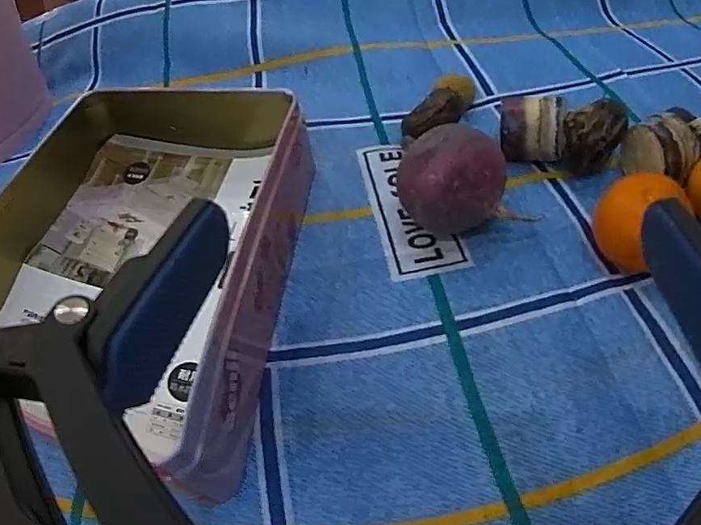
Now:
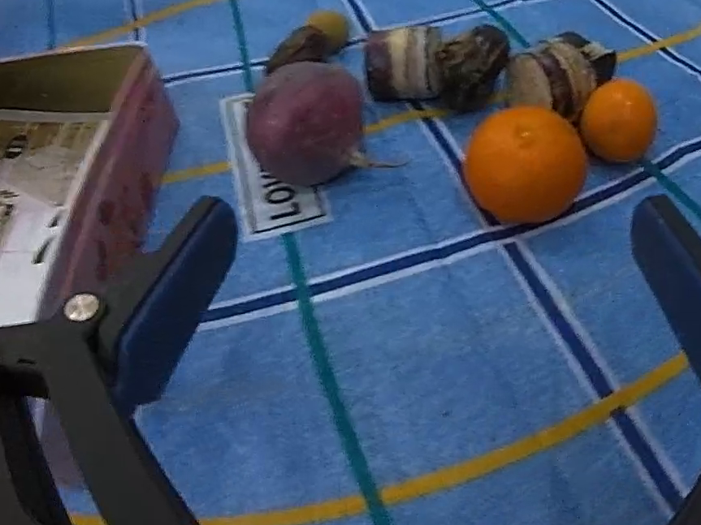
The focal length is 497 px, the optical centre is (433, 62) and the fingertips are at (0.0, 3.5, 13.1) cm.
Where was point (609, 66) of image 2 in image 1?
out of view
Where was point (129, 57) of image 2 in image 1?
[280, 103]
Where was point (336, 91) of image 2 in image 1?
[488, 152]
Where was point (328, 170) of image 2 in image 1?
[472, 221]
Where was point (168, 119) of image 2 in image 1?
[308, 164]
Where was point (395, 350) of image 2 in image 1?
[535, 378]
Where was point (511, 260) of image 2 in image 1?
[631, 304]
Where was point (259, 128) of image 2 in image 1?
[418, 181]
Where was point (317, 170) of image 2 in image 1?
[463, 221]
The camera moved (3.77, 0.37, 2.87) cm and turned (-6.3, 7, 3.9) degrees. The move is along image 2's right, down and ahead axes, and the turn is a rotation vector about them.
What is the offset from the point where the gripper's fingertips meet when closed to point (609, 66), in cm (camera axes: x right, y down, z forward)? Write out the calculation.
Match in image 1: out of view, so can't triangulate
Estimated depth ≈ 23.0 cm
Right of the camera ≈ 8.5 cm
Down from the camera ≈ 0.2 cm
From the fingertips = (right, down, depth) - fingertips = (8.5, 0.2, 23.0) - (0.0, 3.5, 13.1) = (8.5, -3.3, 9.9) cm
Between the fingers? no
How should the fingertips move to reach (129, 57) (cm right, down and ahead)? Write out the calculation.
Match in image 1: (280, 103)
Lens distortion: too large to triangulate
Estimated depth ≈ 21.6 cm
Right of the camera ≈ -15.3 cm
Down from the camera ≈ -0.2 cm
From the fingertips = (right, down, depth) - fingertips = (-15.3, -0.2, 21.6) - (0.0, 3.5, 13.1) = (-15.3, -3.7, 8.5) cm
Between the fingers? no
